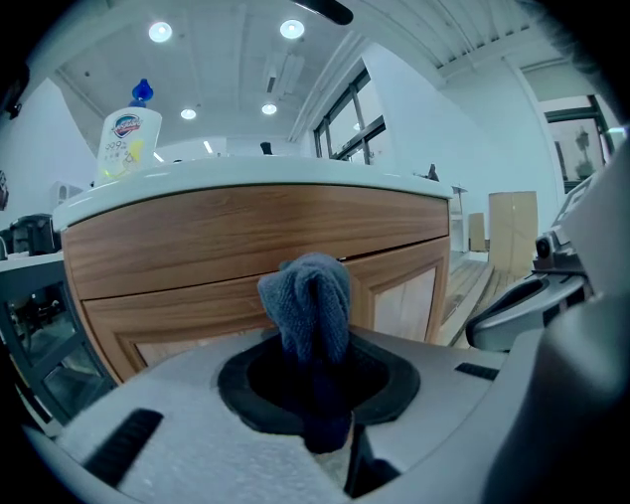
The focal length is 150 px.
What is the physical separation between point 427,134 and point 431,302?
271.5cm

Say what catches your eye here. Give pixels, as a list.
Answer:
- cloth [308,302]

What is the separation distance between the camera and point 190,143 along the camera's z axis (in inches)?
140.57

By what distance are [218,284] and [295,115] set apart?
21.064ft

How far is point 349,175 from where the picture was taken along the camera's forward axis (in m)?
0.138

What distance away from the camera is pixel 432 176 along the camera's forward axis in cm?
123.6

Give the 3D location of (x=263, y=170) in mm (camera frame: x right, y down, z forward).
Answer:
(-41, -65, 108)

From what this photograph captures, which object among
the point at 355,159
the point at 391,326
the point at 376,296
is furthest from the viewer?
the point at 355,159

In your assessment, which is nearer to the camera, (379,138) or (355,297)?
(355,297)

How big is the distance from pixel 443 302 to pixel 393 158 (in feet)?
9.633

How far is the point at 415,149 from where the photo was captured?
1.852 meters

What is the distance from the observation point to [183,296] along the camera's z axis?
9.4 centimetres

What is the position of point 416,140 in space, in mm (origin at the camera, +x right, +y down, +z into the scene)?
(1617, -1764, 1777)

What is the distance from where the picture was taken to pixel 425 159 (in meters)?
1.768

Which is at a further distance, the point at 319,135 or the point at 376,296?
the point at 319,135

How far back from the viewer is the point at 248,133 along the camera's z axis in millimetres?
4329

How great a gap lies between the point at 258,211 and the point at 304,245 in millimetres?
47

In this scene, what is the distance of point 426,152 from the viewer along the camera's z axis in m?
1.711
